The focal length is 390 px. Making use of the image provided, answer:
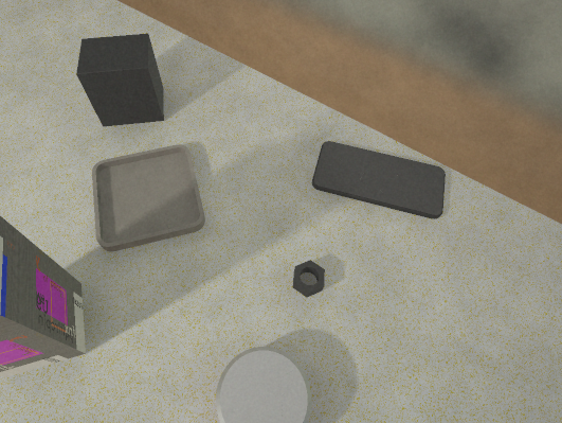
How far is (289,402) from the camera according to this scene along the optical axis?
0.348m

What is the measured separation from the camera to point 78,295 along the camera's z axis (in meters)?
0.405

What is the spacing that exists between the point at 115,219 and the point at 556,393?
1.621 feet

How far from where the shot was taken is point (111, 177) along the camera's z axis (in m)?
0.485

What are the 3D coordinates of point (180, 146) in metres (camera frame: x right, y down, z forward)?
(-0.132, -0.085, 0.501)

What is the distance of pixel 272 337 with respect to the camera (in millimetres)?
407

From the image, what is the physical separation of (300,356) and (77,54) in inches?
22.02

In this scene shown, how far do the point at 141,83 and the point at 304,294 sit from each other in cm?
32.3

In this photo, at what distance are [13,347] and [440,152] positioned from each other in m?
0.621

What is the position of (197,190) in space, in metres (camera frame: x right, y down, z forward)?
(-0.102, -0.026, 0.471)

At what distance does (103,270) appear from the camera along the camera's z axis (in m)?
0.430

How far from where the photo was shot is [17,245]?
0.978 ft

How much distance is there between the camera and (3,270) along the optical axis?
0.270m

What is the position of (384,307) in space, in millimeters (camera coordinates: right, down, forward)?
(110, 103, 429)

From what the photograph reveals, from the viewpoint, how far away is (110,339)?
396mm

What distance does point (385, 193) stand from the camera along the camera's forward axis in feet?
1.606

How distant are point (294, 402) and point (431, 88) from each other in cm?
45.8
